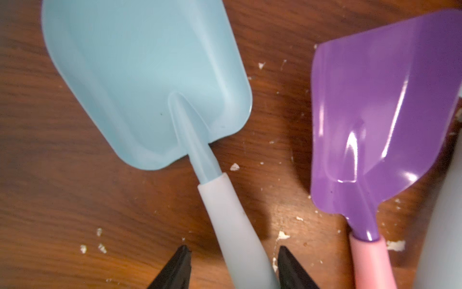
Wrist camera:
tcp to the light-blue shovel @ [149, 87] along the approach axis, how far
A rough figure will do. -> Approximately 29 millimetres.
Could you tell me the side and height adjustment to line the gripper up with the glossy purple shovel @ [374, 112]? A rough figure will do. -> Translate 77 millimetres to the right and 66 millimetres up.
In the approach direction, what's the distance between the fingertips and the glossy purple shovel @ [374, 112]? A rough figure will do. -> I'd say 24 millimetres.
